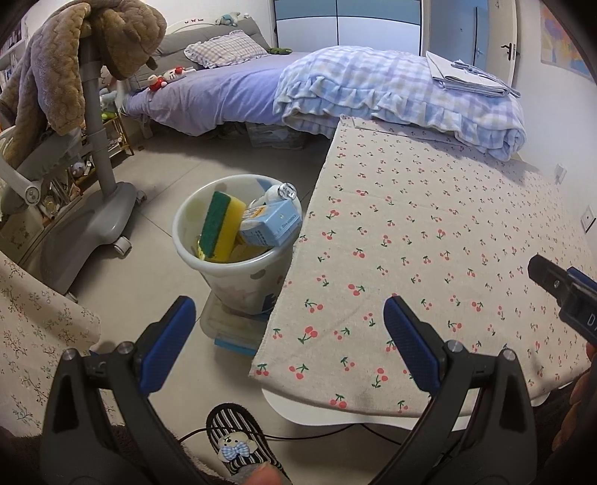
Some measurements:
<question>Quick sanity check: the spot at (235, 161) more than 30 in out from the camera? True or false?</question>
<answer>true</answer>
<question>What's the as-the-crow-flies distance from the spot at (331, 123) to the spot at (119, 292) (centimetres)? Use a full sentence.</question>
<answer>The actual distance between the spot at (331, 123) and the spot at (119, 292) is close to 83.4 cm.</answer>
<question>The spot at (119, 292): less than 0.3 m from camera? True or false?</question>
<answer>false</answer>
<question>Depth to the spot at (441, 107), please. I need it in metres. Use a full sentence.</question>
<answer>Measured from the camera, the spot at (441, 107) is 0.375 m away.</answer>
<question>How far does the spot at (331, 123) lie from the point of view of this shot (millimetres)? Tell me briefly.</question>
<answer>The spot at (331, 123) sits 600 mm from the camera.</answer>
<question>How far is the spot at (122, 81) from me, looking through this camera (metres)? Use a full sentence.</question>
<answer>The z-distance from the camera to the spot at (122, 81) is 1.067 m.</answer>
